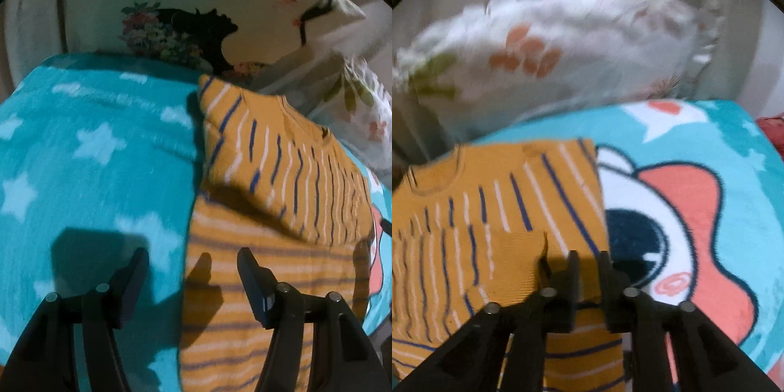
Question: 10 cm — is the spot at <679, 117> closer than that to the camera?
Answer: no

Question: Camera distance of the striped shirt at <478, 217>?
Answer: 15.3 cm

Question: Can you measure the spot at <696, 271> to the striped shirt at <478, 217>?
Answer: 21.3 cm

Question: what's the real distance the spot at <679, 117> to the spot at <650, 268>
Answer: 23.0 cm

